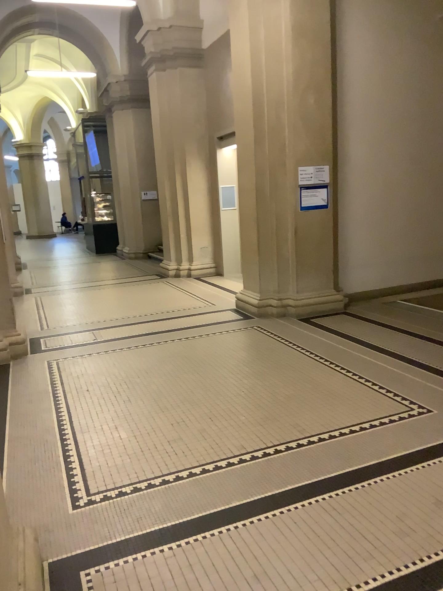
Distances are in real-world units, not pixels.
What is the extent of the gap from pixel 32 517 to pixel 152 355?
8.21ft

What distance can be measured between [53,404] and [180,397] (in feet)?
3.18

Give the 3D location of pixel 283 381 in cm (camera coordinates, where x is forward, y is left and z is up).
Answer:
(402, -52, -75)

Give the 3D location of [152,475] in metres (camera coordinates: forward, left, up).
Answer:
(2.71, 0.38, -1.03)

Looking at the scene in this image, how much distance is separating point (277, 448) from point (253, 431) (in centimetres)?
27

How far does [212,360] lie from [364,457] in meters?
2.05

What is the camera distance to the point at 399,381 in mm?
3850

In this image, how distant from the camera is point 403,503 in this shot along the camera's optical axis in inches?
93.5

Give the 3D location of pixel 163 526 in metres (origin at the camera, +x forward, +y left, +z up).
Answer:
(2.29, 0.27, -1.11)

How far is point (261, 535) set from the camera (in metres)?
2.20

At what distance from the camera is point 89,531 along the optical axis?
7.49 feet

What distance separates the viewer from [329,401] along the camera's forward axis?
356cm

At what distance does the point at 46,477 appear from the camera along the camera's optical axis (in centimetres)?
272

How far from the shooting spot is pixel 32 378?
436 cm

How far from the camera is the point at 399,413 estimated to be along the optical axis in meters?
3.30

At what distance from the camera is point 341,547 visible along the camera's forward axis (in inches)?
82.7

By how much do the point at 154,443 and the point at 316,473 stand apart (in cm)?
102
